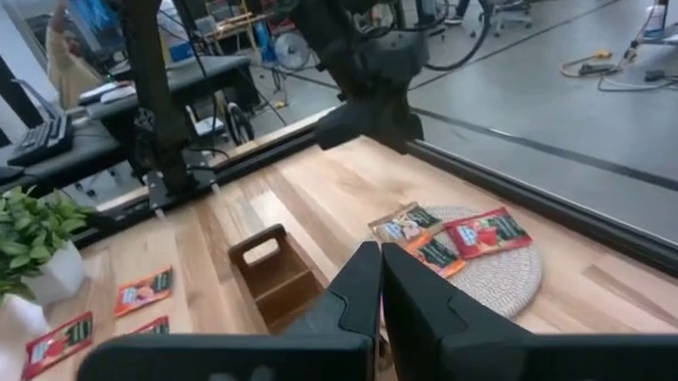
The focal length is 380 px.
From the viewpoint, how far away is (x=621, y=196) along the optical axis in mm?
1684

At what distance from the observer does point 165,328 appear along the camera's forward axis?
43.5cm

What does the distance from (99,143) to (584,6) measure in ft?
17.254

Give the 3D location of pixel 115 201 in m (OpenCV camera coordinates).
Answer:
(-0.465, 0.022, 0.794)

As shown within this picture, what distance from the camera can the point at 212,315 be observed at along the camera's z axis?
17.34 inches

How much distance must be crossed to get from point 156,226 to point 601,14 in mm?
4869

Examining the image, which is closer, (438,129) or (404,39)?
(404,39)

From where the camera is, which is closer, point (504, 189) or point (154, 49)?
point (504, 189)

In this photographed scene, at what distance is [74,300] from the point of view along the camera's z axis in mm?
536

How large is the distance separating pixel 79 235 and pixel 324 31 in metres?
0.568

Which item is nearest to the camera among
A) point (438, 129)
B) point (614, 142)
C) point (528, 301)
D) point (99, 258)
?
point (528, 301)

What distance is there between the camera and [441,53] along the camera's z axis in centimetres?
421.1

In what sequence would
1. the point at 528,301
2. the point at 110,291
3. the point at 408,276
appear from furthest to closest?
the point at 110,291 → the point at 528,301 → the point at 408,276

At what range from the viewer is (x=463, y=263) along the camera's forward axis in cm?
39.5

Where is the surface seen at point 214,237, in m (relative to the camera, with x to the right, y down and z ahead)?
(-0.191, 0.072, 0.586)

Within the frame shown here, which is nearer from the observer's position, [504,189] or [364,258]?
[364,258]

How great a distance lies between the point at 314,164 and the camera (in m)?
0.716

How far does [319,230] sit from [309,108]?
122.33 inches

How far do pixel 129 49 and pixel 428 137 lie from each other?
7.631ft

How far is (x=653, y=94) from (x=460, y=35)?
8.854ft

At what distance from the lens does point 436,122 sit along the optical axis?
2.847m

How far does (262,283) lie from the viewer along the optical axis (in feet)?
1.501

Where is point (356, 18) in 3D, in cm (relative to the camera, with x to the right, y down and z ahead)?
(1.7, -16.9, 37.3)
